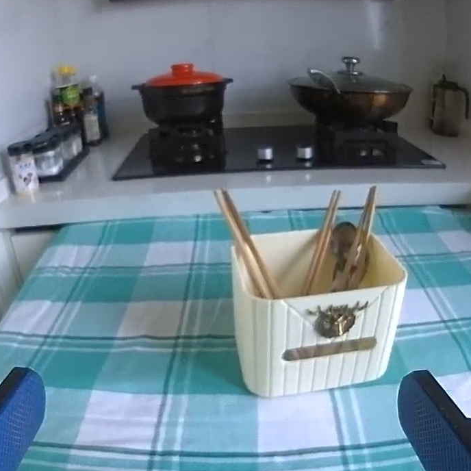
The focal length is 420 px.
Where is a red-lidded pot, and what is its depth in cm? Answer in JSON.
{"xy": [186, 94], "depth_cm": 93.4}
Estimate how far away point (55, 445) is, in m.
0.366
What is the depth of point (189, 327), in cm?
52.9
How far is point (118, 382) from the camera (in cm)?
44.6
